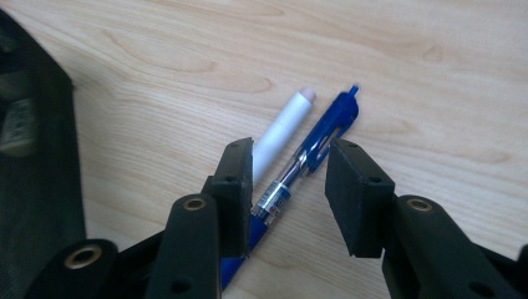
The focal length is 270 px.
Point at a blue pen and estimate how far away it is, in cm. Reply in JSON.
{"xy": [311, 163], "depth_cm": 14.0}
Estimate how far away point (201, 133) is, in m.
0.161
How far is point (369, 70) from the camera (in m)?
0.170
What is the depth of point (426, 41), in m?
0.176
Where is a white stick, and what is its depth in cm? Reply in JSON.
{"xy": [282, 127], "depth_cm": 14.6}
